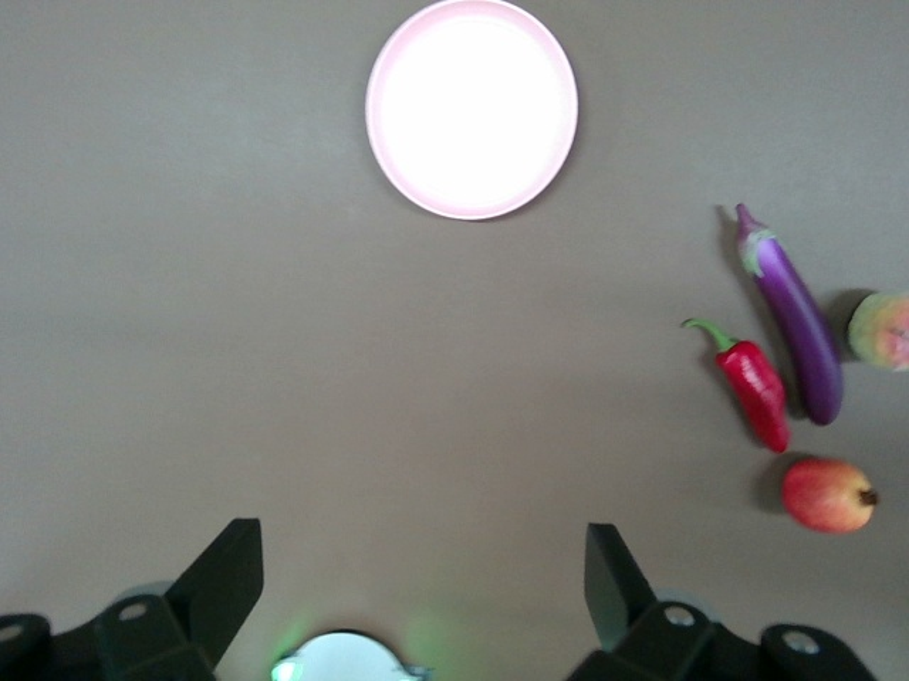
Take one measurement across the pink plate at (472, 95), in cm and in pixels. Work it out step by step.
Physical size ≈ 19.9 cm
Edge pixels: (367, 109), (577, 109)
Apparent size = 577 − 367 = 210 px
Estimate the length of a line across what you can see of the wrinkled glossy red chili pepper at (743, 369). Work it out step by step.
Physical size ≈ 14.5 cm
Edge pixels: (713, 323), (788, 437)
Apparent size = √((788 − 713)² + (437 − 323)²) = 136 px
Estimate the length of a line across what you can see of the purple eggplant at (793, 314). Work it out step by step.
Physical size ≈ 22.1 cm
Edge pixels: (753, 218), (836, 414)
Apparent size = √((836 − 753)² + (414 − 218)²) = 213 px
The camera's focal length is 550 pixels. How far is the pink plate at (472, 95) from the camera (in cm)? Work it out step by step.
Distance = focal length × physical size ÷ apparent size = 550 × 19.9 ÷ 210 = 52.1 cm
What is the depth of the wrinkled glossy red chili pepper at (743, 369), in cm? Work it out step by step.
Distance = focal length × physical size ÷ apparent size = 550 × 14.5 ÷ 136 = 58.6 cm
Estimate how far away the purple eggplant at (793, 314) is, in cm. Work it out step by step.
Distance = focal length × physical size ÷ apparent size = 550 × 22.1 ÷ 213 = 57.1 cm
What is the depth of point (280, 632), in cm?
71.1
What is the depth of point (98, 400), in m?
0.647
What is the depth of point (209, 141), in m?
0.565
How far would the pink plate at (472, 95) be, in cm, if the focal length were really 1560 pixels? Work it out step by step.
Distance = focal length × physical size ÷ apparent size = 1560 × 19.9 ÷ 210 = 147.8 cm
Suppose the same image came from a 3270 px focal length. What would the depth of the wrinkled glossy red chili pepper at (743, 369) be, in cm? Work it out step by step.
Distance = focal length × physical size ÷ apparent size = 3270 × 14.5 ÷ 136 = 348.6 cm
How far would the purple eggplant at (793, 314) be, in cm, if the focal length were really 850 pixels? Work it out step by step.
Distance = focal length × physical size ÷ apparent size = 850 × 22.1 ÷ 213 = 88.2 cm
